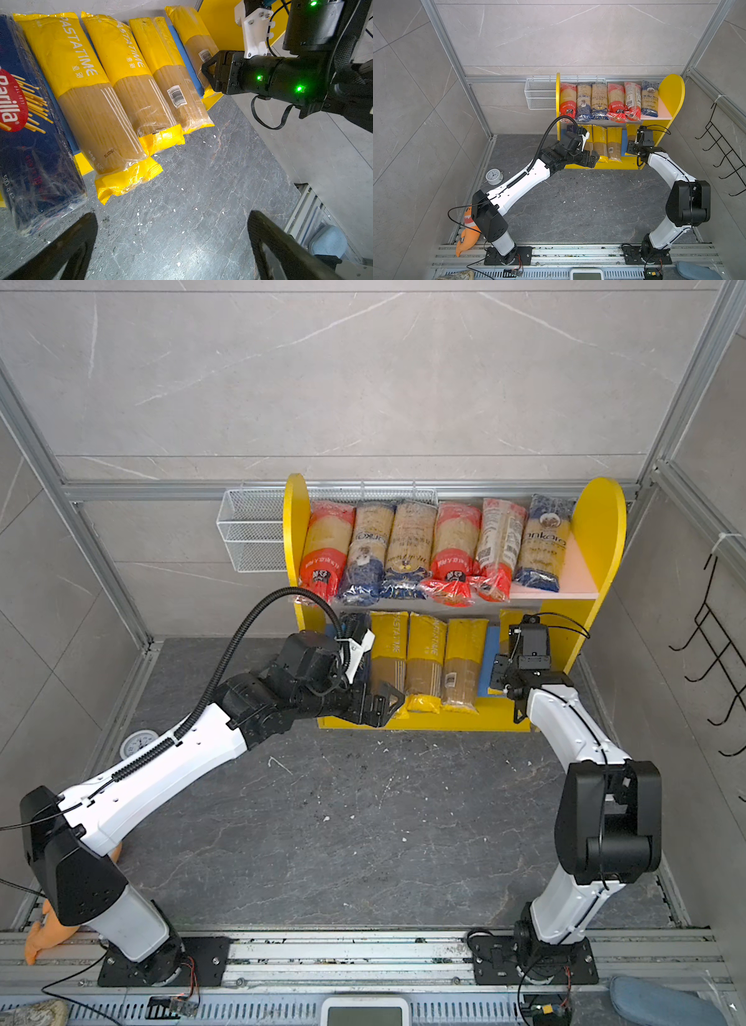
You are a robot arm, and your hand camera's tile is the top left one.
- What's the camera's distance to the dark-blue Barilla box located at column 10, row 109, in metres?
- 0.168 m
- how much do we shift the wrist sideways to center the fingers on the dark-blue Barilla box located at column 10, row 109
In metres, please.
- left: 0.173 m
